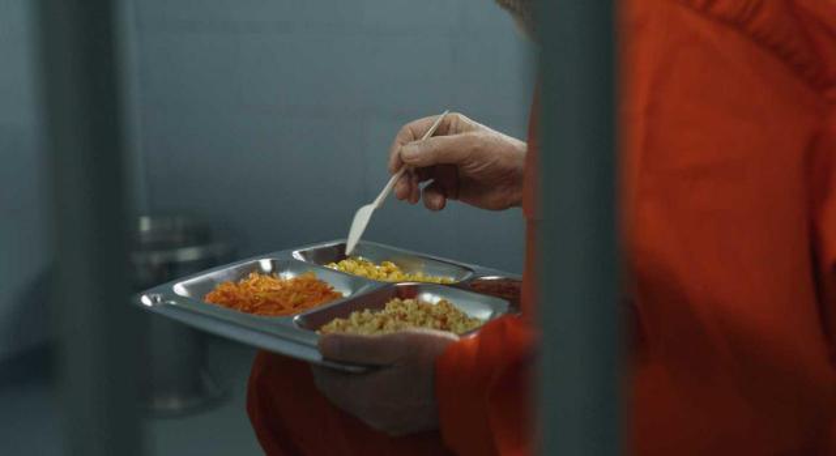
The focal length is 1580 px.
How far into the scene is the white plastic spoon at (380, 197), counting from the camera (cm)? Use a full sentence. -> As far as I can tell, the white plastic spoon at (380, 197) is 140.0 cm from the camera.
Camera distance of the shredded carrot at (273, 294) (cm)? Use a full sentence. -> In camera coordinates, the shredded carrot at (273, 294) has a depth of 131.9 cm.
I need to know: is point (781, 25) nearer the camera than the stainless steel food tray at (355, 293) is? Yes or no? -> yes
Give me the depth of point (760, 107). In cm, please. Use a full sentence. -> The distance between the lens and point (760, 107) is 98.4 cm.
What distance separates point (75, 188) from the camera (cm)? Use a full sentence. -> The range from the camera to point (75, 188) is 64.7 cm.
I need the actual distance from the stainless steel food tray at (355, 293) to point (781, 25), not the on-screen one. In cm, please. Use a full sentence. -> In the real scene, the stainless steel food tray at (355, 293) and point (781, 25) are separated by 51.7 cm, point to point.
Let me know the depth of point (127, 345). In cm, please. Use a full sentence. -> From the lens, point (127, 345) is about 65.7 cm away.
